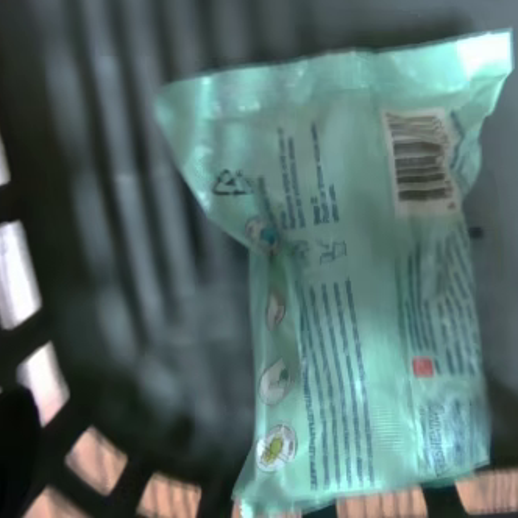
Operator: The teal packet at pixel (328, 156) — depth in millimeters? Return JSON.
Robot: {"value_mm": 122}
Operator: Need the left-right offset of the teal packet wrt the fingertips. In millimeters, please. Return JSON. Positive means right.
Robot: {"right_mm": 8}
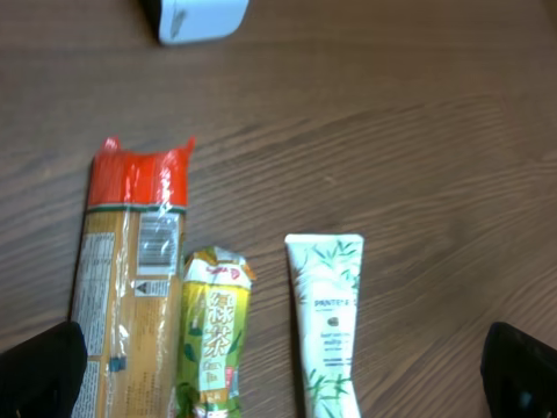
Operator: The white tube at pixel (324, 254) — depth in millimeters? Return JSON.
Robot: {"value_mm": 358}
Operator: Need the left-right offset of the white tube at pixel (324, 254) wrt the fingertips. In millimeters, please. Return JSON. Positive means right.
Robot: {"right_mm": 45}
